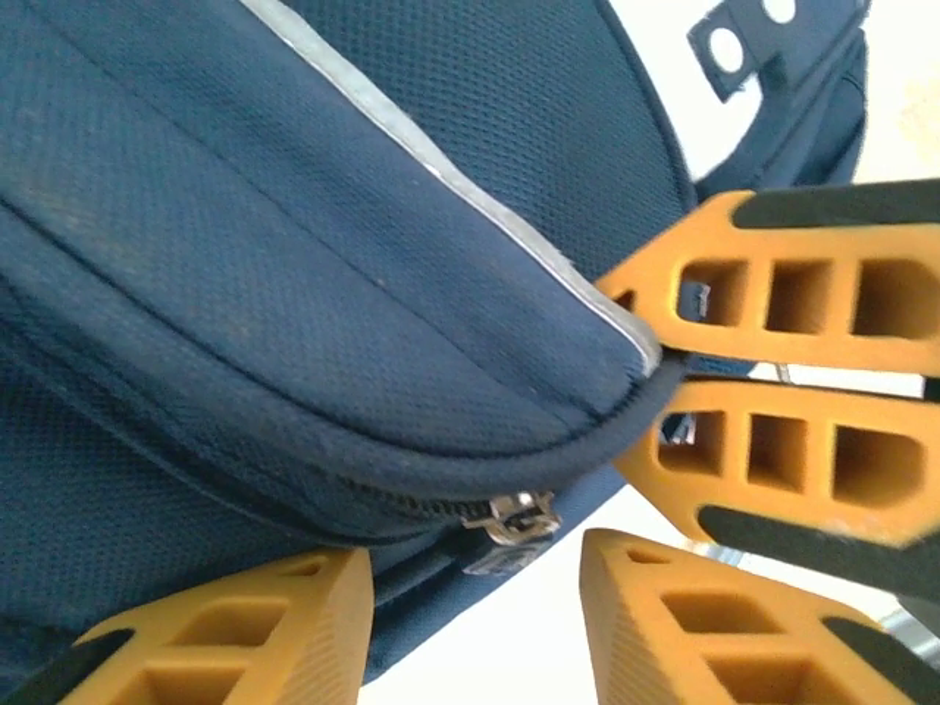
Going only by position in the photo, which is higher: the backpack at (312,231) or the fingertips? The backpack at (312,231) is higher in the photo.
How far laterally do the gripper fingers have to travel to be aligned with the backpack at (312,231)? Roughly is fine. Approximately 2 centimetres left.
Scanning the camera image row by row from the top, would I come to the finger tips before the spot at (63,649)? Yes.
